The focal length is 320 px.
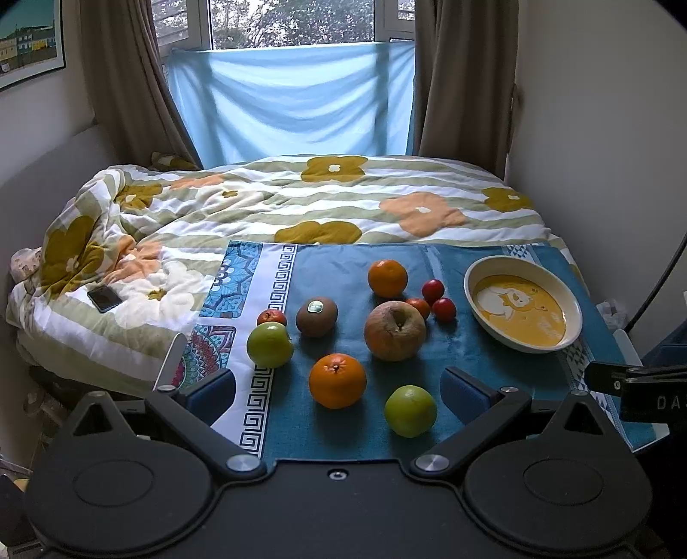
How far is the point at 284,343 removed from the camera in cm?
36.1

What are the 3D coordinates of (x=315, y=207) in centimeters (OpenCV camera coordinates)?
(-7.5, -30.3, 104.8)

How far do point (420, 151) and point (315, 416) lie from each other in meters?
1.549

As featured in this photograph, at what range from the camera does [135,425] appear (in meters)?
0.080

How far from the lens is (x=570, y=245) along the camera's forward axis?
40.05 inches

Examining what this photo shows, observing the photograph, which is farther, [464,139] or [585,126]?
[464,139]

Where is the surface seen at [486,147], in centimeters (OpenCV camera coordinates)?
(78.4, -79.7, 143.0)

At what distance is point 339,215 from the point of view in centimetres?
100.4

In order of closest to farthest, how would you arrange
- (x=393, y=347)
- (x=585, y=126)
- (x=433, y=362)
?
(x=393, y=347), (x=433, y=362), (x=585, y=126)

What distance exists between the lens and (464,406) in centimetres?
11.4

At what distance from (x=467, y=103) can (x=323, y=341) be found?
1506 millimetres

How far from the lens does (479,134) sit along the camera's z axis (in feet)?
4.580

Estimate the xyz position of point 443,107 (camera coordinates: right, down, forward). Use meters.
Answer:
(0.518, -0.934, 1.308)

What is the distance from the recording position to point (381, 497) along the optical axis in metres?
0.053

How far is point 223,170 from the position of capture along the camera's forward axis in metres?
1.305

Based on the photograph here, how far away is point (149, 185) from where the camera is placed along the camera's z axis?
3.822ft

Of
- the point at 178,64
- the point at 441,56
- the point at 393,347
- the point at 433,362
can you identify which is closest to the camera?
the point at 393,347

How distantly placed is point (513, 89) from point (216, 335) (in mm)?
1663

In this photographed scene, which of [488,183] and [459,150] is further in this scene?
[459,150]

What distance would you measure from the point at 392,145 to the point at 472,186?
651 mm

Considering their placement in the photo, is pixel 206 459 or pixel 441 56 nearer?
pixel 206 459

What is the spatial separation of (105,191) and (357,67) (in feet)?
4.269

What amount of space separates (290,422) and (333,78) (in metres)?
1.630
